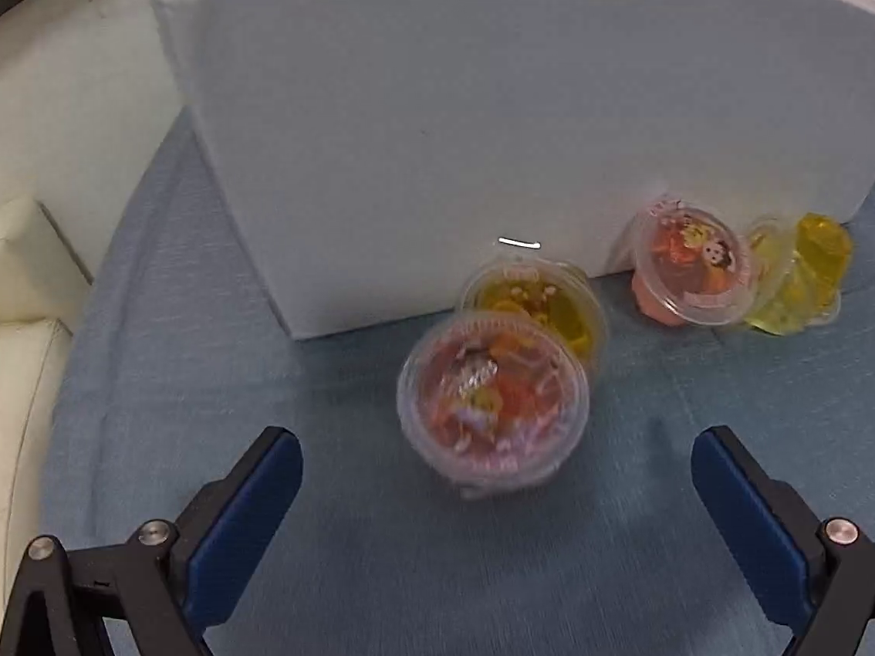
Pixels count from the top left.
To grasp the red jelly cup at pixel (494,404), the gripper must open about 4.9 centimeters.
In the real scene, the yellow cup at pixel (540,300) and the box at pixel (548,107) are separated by 5.1 centimeters, point to point.
